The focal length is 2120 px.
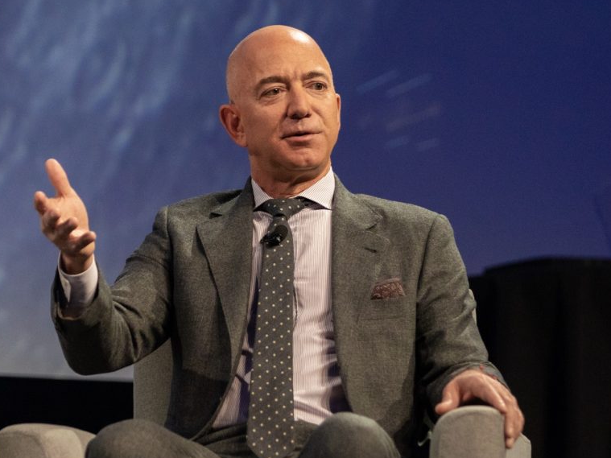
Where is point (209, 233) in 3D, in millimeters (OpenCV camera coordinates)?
(-187, 9, 4142)

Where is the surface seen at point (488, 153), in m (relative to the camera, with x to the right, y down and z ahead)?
(0.72, -0.30, 8.40)

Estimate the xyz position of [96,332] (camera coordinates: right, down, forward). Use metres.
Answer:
(-0.36, 0.18, 3.61)

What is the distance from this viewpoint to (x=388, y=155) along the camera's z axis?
8423 mm

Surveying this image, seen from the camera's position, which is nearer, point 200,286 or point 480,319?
point 200,286

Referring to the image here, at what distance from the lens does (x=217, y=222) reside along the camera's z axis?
13.8 feet

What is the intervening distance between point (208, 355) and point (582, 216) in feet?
15.0

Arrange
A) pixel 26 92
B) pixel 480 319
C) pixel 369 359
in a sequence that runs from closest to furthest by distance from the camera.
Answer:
pixel 369 359 < pixel 480 319 < pixel 26 92

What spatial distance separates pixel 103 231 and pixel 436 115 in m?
1.49

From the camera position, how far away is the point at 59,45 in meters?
7.70

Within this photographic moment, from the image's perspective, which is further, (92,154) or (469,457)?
(92,154)

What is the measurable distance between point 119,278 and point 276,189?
38 centimetres

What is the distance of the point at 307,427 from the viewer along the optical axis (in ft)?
11.8

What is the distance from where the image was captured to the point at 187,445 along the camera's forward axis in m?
3.27

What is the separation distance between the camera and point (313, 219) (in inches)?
162

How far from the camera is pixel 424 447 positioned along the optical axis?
4.41 m

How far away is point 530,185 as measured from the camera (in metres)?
8.43

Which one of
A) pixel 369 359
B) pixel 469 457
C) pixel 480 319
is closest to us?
pixel 469 457

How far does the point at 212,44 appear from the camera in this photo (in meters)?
8.13

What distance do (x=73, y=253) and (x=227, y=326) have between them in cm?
58

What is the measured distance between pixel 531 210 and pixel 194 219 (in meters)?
4.28

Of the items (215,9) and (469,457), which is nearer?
(469,457)

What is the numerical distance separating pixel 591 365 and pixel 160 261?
1.32m
